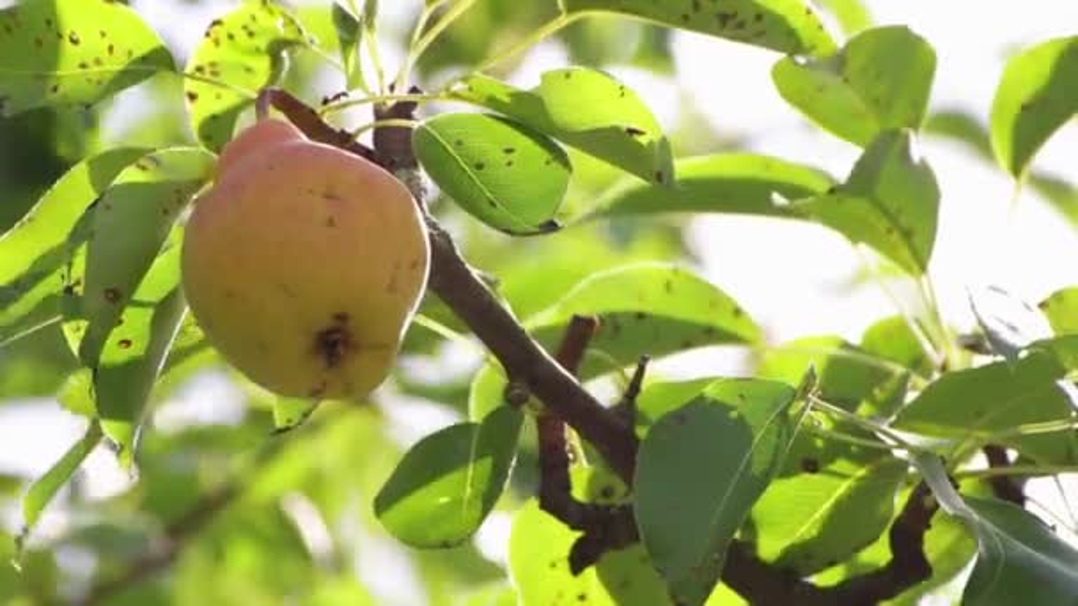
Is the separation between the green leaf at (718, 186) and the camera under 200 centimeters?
Yes
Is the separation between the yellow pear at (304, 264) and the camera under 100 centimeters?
Yes
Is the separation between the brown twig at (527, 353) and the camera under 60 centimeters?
No
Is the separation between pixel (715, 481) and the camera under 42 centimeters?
No
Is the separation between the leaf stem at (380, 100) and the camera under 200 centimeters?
Yes
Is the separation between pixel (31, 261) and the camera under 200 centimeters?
Yes
